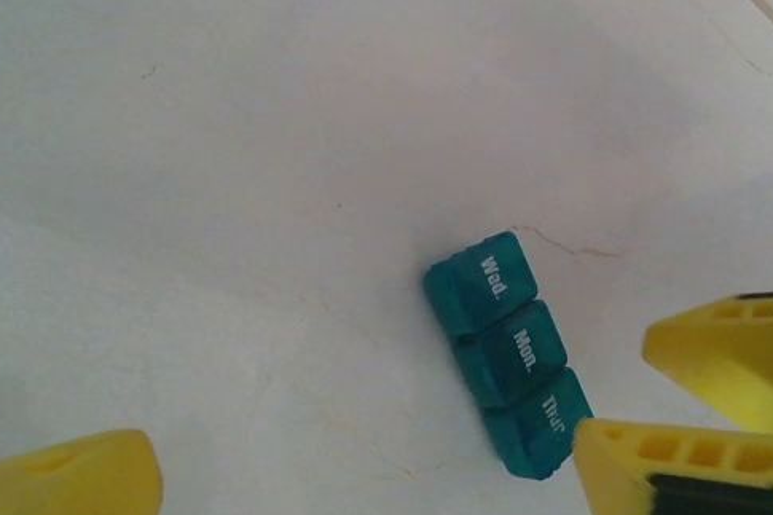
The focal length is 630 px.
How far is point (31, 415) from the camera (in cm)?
15.7
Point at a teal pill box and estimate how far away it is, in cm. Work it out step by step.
Pixel: (507, 354)
Edges: (467, 384), (558, 332)
Span in the image = √((558 - 467)² + (384 - 332)²) = 105 px
Actual span ≈ 4.1 cm
Distance = focal length · actual span / span in the image = 630 · 4.1 / 105 = 24.6 cm
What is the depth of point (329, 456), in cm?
20.1
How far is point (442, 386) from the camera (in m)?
0.234
